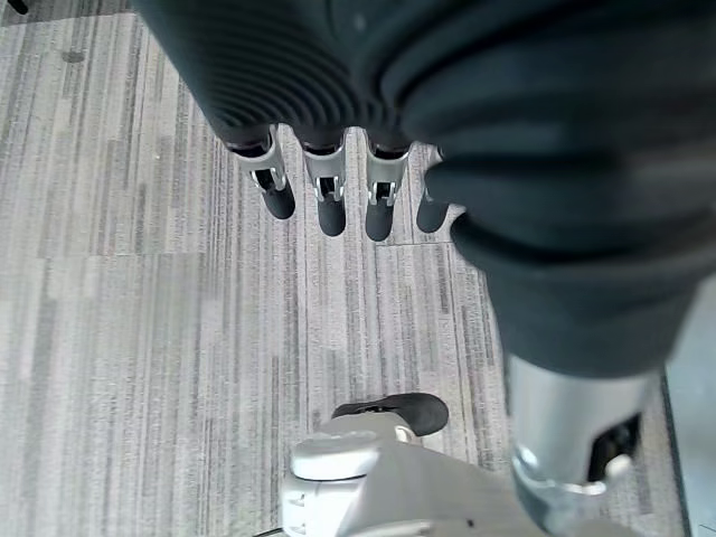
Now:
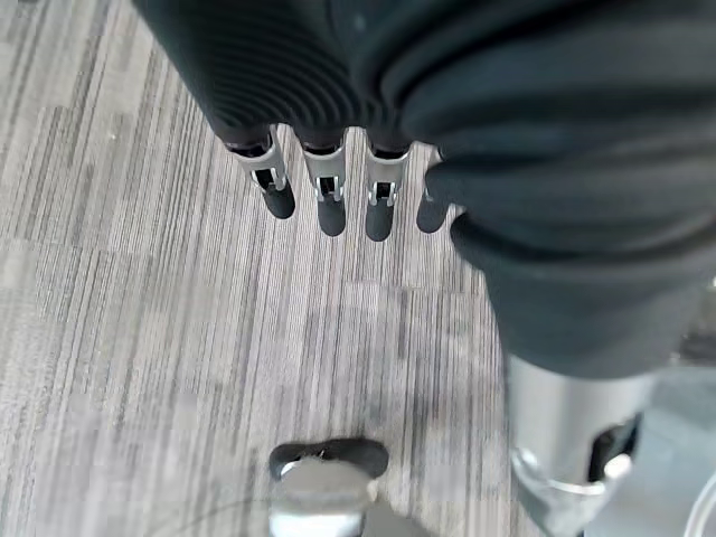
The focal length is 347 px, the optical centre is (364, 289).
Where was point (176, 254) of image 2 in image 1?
[222, 248]
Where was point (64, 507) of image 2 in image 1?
[156, 482]
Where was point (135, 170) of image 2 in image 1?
[179, 181]
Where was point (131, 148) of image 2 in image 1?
[173, 163]
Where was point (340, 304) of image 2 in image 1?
[375, 269]
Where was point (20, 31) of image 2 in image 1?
[73, 87]
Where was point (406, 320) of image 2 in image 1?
[443, 274]
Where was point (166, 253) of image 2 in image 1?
[214, 248]
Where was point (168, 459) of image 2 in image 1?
[240, 429]
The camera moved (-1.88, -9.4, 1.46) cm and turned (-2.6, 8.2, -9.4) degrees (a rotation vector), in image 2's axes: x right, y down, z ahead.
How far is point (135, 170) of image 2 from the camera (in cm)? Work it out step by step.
Match in image 1: (179, 181)
Lens distortion: small
Corrected for the turn = (179, 181) rotated by (2.6, -8.2, 9.4) degrees = (130, 116)
Shift in y = 116 − 170 = -54 px
Pixels from centre = 116 − 289 = -173 px
Depth = (focal length × move down − pixels from centre × move ahead) ÷ shift = (347 × (-9.4) − (-173) × 1.46) ÷ (-54) = (-3261.8 − (-252.58)) ÷ (-54) = -3009.22 ÷ (-54) = 55.7 cm
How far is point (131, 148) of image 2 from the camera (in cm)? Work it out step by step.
Match in image 1: (173, 163)
Lens distortion: small
Corrected for the turn = (173, 163) rotated by (2.6, -8.2, 9.4) degrees = (126, 95)
Shift in y = 95 − 148 = -53 px
Pixels from centre = 95 − 289 = -194 px
Depth = (focal length × move down − pixels from centre × move ahead) ÷ shift = (347 × (-9.4) − (-194) × 1.46) ÷ (-53) = (-3261.8 − (-283.24)) ÷ (-53) = -2978.56 ÷ (-53) = 56.2 cm
